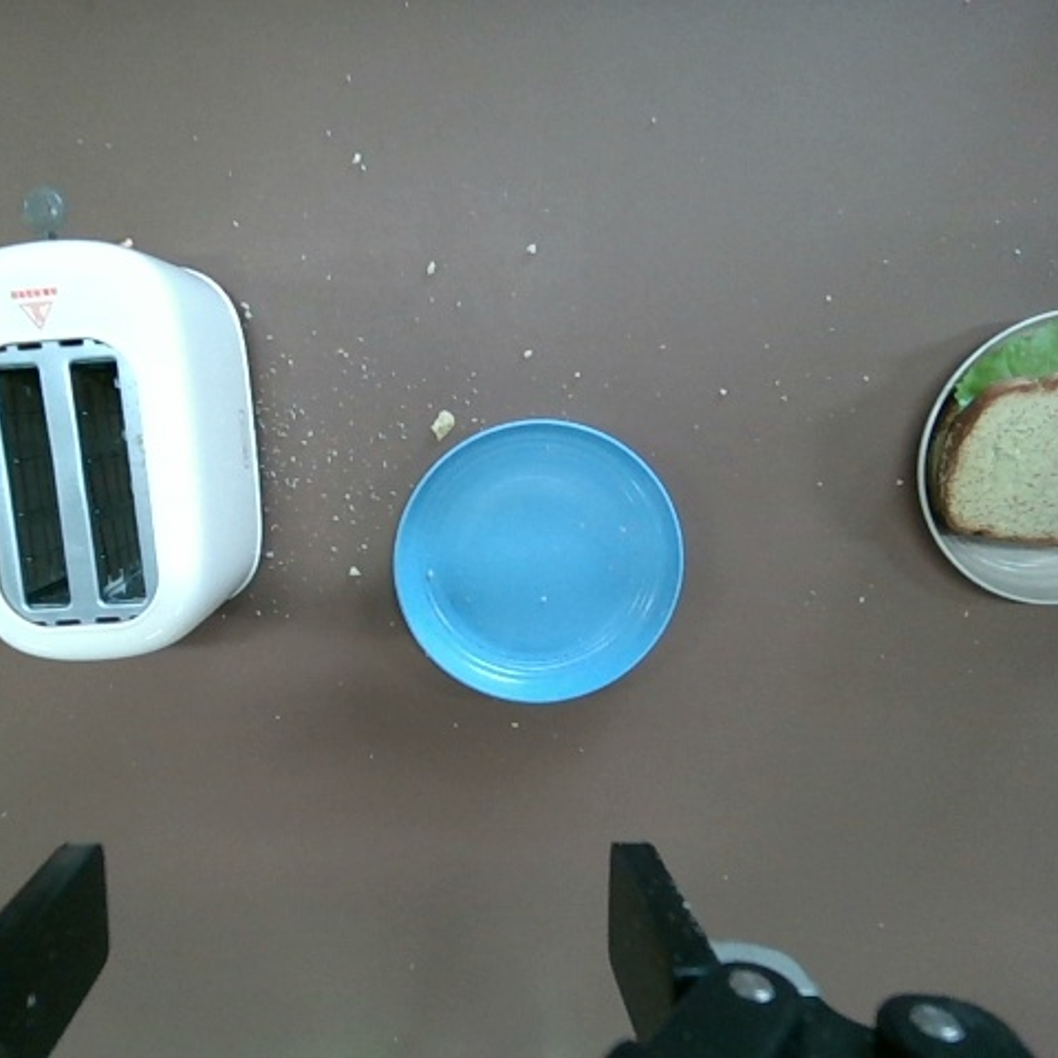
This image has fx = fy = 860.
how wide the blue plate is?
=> Roughly 19.7 centimeters.
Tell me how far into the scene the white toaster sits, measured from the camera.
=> Close to 46.0 centimeters.
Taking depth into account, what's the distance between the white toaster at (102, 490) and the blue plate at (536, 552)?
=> Straight line: 29.4 centimeters.
